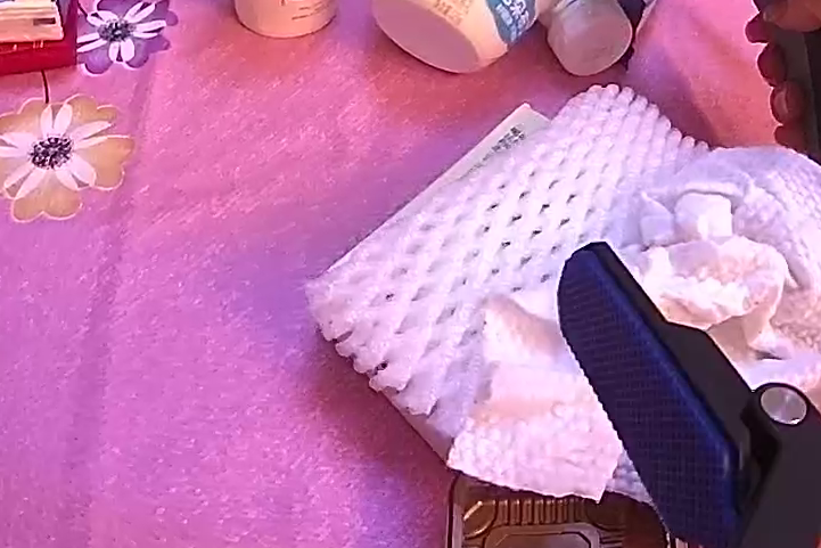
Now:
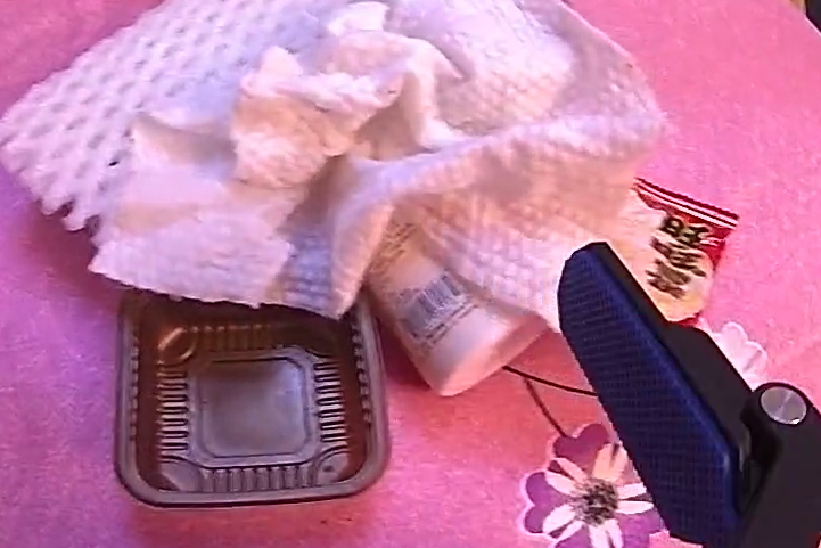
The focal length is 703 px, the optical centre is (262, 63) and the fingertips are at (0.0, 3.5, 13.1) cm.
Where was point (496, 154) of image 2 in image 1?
out of view
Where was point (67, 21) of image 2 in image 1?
[329, 138]
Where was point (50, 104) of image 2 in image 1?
[390, 268]
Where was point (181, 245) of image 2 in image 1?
[538, 440]
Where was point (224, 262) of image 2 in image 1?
[578, 458]
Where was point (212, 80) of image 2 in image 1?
[557, 257]
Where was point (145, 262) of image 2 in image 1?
[501, 456]
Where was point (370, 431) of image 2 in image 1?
out of view
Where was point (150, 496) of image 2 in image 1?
out of view
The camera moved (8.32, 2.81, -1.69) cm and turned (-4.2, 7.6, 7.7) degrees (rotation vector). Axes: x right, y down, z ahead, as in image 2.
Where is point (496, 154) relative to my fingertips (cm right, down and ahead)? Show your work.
Match in image 1: out of view, so can't triangulate
Estimated depth ≈ 16.4 cm
Right of the camera ≈ 5.7 cm
Down from the camera ≈ 2.2 cm
From the fingertips = (right, down, depth) − fingertips = (5.7, 2.2, 16.4) − (0.0, 3.5, 13.1) = (5.7, -1.3, 3.3) cm
Between the fingers? no
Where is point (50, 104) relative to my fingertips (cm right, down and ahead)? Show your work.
Match in image 1: (390, 268)
Lens distortion: small
Without the rotation = (390, 268) rotated by (4.2, -7.6, -7.7) degrees = (316, 198)
Disparity in x = 316 − 50 = 266 px
Pixels from centre = 316 − 262 = 54 px
Depth = (focal length × move right − pixels from centre × move ahead) / disparity = (703 × 8.32 − 54 × (-1.69)) / 266 = (5848.96 − (-91.26)) / 266 = 5940.22 / 266 = 22.3 cm
Right of the camera ≈ -6.9 cm
Down from the camera ≈ 1.3 cm
From the fingertips = (right, down, depth) − fingertips = (-6.9, 1.3, 22.3) − (0.0, 3.5, 13.1) = (-6.9, -2.2, 9.2) cm
Between the fingers? no
